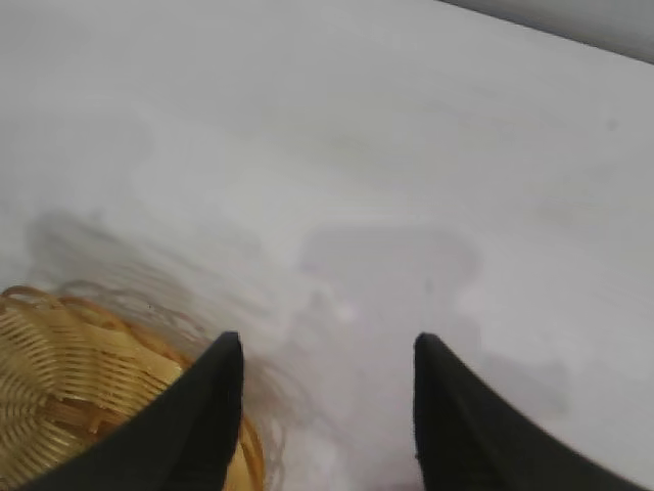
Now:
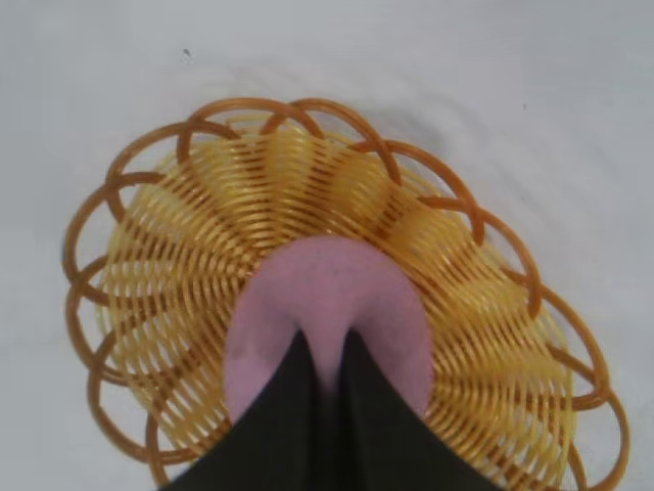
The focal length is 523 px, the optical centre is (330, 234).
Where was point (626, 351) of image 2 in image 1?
[322, 383]
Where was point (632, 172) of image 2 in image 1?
[283, 258]
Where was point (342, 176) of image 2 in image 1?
[63, 326]
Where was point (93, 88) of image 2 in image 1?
out of view
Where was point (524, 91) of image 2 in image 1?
[199, 230]
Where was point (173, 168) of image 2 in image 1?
out of view
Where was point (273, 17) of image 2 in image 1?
[34, 237]
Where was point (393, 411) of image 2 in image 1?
on the gripper
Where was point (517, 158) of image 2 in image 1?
[207, 273]
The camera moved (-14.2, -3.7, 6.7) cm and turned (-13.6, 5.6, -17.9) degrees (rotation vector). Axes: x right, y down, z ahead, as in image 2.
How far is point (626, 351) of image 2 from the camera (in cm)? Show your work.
In image 1: (322, 383)
Lens distortion: small
With the camera's turn undone = (322, 383) rotated by (13.6, -5.6, 17.9) degrees = (247, 241)
Shift in x = 247 - 626 = -379 px
Pixels from centre = 247 - 330 = -83 px
Depth = (focal length · move right - pixels from centre · move ahead) / shift = (523 · (-14.2) - (-83) · 6.7) / (-379) = (-7426.6 - (-556.1)) / (-379) = -6870.5 / (-379) = 18.1 cm
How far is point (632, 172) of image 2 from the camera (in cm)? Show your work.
In image 1: (283, 258)
Lens distortion: small
With the camera's turn undone = (283, 258) rotated by (13.6, -5.6, 17.9) degrees = (244, 109)
Shift in x = 244 - 632 = -388 px
Pixels from centre = 244 - 330 = -86 px
Depth = (focal length · move right - pixels from centre · move ahead) / shift = (523 · (-14.2) - (-86) · 6.7) / (-388) = (-7426.6 - (-576.2)) / (-388) = -6850.4 / (-388) = 17.7 cm
